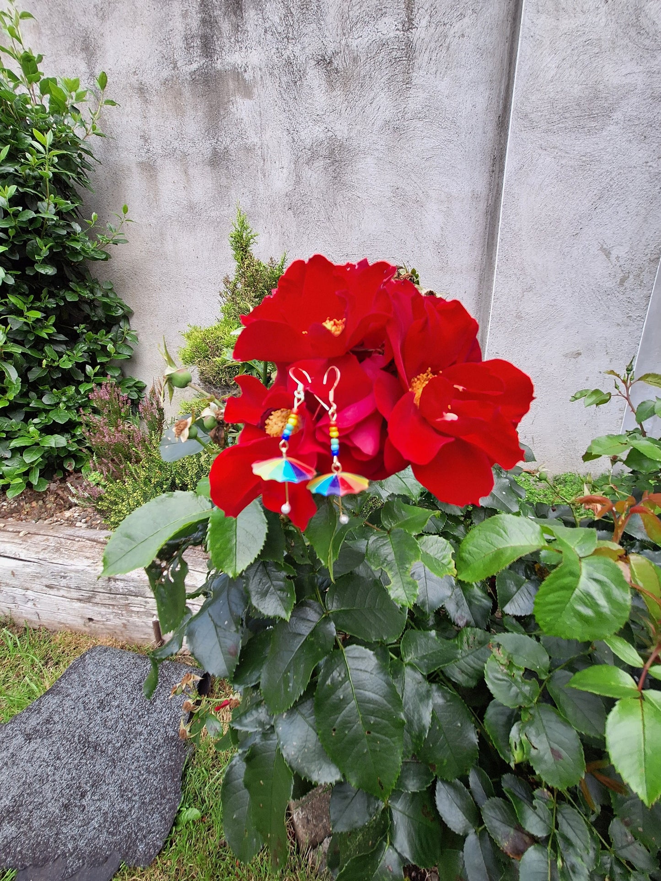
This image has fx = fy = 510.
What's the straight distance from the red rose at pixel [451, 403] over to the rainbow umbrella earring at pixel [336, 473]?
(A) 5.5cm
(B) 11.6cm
(A)
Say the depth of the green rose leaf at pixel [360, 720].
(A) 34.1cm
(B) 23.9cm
(B)
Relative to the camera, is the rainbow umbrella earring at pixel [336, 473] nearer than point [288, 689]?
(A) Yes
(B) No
(A)
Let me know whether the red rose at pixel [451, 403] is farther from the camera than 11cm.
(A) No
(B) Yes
(B)
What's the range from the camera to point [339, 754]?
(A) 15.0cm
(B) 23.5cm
(B)
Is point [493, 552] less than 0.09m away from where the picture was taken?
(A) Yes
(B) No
(B)
